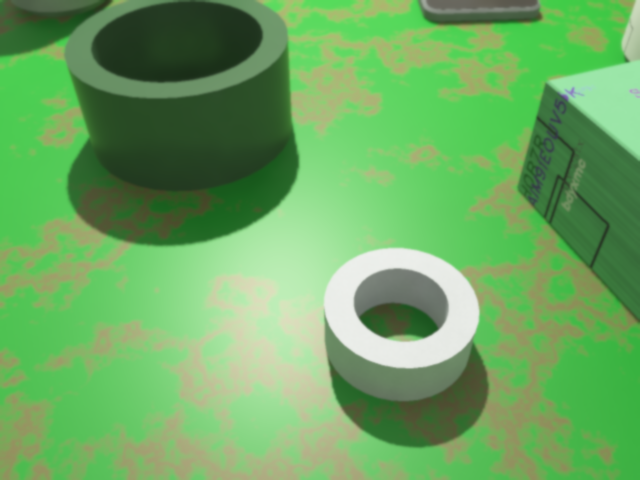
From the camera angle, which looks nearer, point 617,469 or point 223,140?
point 617,469

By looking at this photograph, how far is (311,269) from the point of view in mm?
253

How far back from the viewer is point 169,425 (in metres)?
0.20

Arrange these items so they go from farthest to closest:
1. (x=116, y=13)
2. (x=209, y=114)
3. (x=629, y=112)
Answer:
1. (x=116, y=13)
2. (x=209, y=114)
3. (x=629, y=112)

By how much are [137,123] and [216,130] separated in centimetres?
3.2

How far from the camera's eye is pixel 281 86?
286 mm

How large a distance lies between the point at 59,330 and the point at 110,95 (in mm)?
94

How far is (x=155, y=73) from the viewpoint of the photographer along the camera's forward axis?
335 mm

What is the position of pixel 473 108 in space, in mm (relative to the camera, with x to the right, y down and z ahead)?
(79, -68, 332)

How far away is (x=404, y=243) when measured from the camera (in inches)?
10.33

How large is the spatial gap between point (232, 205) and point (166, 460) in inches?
4.62

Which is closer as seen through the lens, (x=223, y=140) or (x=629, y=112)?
(x=629, y=112)

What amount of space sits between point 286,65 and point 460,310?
0.14 m

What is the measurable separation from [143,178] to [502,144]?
0.17m

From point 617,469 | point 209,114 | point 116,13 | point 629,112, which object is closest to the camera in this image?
point 617,469

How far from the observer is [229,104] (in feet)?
0.87

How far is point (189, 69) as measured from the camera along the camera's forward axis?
34.1cm

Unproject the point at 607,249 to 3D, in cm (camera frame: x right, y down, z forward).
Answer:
(10.7, 0.4, 23.9)

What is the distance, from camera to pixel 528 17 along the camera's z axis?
399mm

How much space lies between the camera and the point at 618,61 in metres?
0.36

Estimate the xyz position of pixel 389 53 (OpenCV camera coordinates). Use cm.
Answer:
(4.0, -10.8, 37.3)

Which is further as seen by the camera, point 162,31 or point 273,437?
point 162,31

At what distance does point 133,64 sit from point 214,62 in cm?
4.1
